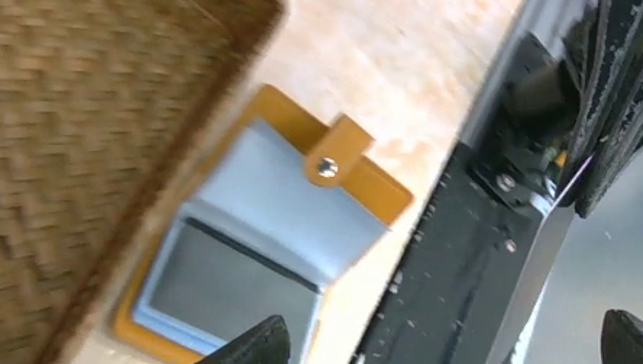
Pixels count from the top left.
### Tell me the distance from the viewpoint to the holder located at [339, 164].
32.7 centimetres

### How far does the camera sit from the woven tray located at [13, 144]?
31.7 centimetres

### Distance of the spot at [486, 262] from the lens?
46.2 centimetres

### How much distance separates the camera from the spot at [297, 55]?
43.4 centimetres

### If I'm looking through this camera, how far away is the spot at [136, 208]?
32.5 centimetres

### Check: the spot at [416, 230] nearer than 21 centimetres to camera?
nope

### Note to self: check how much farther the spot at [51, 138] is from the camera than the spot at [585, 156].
15.1 centimetres

